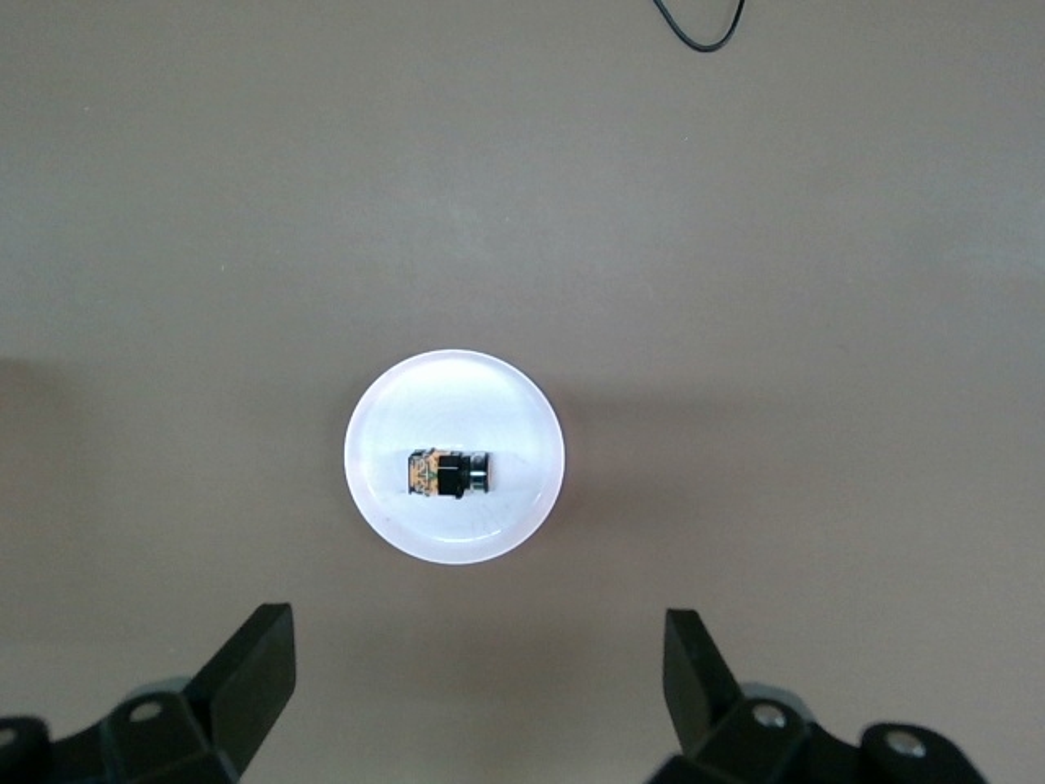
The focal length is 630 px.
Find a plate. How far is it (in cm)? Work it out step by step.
Position in the image: (462, 400)
Opposite edges: (345, 456), (564, 456)
Size in pixels = 564 - 345 = 219 px
True size: about 18.4 cm
Depth = focal length * true size / size in pixels = 630 * 18.4 / 219 = 52.9 cm
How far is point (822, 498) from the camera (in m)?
0.553
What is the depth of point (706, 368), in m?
0.535
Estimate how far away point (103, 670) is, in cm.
57.2
